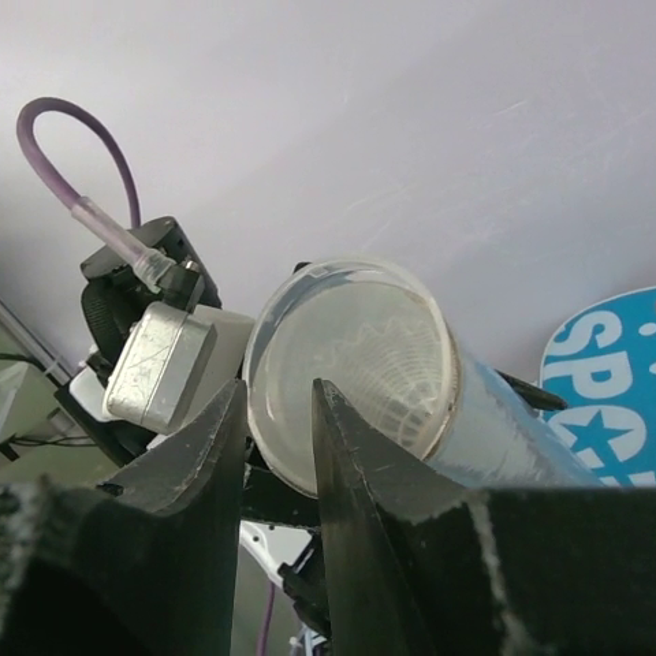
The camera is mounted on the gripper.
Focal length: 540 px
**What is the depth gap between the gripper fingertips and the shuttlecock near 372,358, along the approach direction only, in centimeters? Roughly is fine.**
Roughly 1 centimeter.

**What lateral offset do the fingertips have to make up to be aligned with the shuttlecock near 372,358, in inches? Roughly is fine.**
Estimate: 1 inch right.

